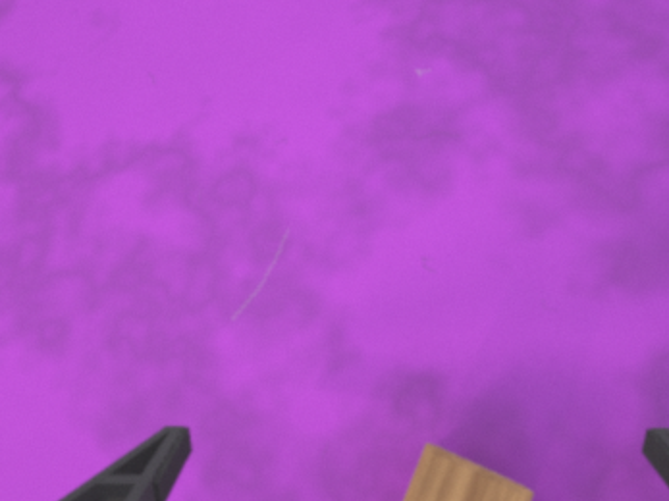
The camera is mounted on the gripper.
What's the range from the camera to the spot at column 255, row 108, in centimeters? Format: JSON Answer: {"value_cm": 16.5}
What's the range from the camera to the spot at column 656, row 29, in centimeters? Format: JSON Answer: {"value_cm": 13.8}
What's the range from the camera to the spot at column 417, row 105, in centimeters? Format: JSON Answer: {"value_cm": 15.0}
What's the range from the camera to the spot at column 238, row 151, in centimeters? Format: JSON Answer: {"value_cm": 16.0}
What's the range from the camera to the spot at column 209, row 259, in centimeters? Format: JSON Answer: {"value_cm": 14.8}
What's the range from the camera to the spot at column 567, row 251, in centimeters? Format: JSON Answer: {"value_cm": 12.2}
